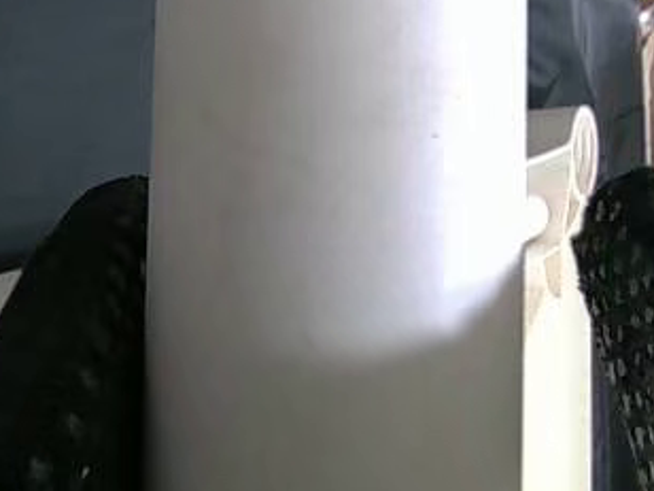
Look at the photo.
(1) Are the camera and point (64, 415) separated by more than 0.039 m? Return a boolean.
Solution: True
(2) Next: point (45, 113) or point (353, 307), which is closer to the camera? Tell me briefly.
Solution: Closer: point (353, 307)
(3) How far apart are the loose white table leg located at (340, 122) and point (45, 113) in real space, point to point? Tell me briefly.
Solution: Looks like 0.168 m.
(4) How far from the camera would you say the loose white table leg located at (340, 122) is? Tell me briefly.
Solution: 0.070 m or so.
(5) how far is point (281, 477) from point (353, 307) in real life
Answer in a sentence.
Solution: It comes to 0.015 m.
(6) what depth is point (192, 219) at
Tell me briefly.
Solution: 0.073 m from the camera.
(7) Can you measure point (64, 415) to point (192, 219)? Tell me briefly.
Solution: About 0.019 m, straight-line.
(8) Tell me how far into the scene point (635, 260) sits, measured from the camera. Tell me briefly.
Solution: Depth: 0.085 m.
